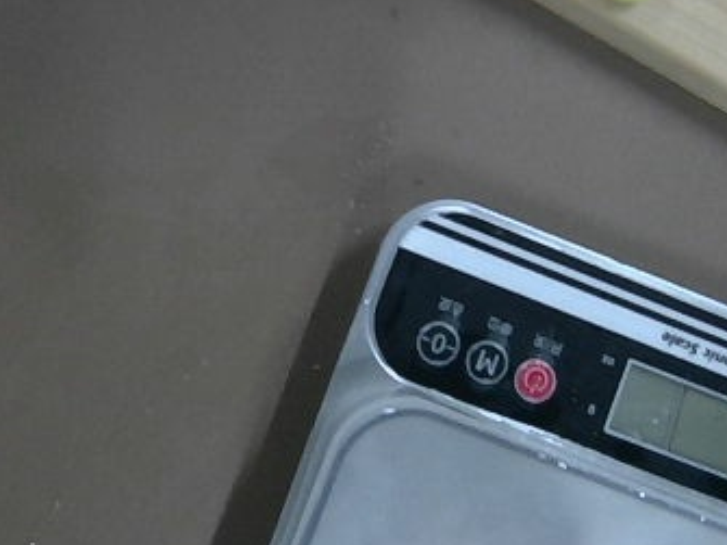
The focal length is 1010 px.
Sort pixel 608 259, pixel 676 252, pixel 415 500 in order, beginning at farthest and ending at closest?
pixel 676 252 → pixel 608 259 → pixel 415 500

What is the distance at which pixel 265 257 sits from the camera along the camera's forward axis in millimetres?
288

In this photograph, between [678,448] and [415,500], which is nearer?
[415,500]

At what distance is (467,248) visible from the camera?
0.274 m

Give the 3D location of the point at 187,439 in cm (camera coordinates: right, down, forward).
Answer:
(-5.0, 4.7, 28.7)

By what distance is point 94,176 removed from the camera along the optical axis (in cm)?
28.2

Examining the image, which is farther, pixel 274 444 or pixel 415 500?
pixel 274 444

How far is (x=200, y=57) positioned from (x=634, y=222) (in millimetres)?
136

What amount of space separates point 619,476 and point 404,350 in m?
0.066

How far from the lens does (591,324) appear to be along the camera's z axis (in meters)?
0.278

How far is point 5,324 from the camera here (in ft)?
0.917

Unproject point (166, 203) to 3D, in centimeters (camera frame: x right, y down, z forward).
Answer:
(-5.5, -1.9, 28.4)

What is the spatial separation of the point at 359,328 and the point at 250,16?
94 millimetres

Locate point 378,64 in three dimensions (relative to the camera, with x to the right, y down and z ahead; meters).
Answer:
(0.004, -0.060, 0.290)

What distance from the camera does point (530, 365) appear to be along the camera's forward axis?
0.906 feet

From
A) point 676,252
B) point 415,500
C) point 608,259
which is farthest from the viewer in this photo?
point 676,252

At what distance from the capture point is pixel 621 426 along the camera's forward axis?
0.281 m

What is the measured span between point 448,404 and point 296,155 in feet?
0.272

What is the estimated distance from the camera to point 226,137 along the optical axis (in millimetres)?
286

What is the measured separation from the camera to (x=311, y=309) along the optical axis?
0.951 ft

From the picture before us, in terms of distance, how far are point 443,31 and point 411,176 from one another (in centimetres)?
4.3

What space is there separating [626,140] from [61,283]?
0.553ft
